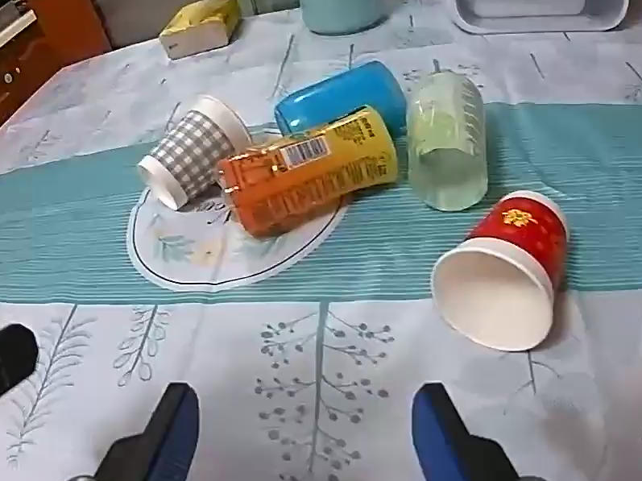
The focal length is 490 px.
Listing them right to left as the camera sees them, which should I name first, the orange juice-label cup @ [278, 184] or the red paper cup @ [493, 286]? the red paper cup
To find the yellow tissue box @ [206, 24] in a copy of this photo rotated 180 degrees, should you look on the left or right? right
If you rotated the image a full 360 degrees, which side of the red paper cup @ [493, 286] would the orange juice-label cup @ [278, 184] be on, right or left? left
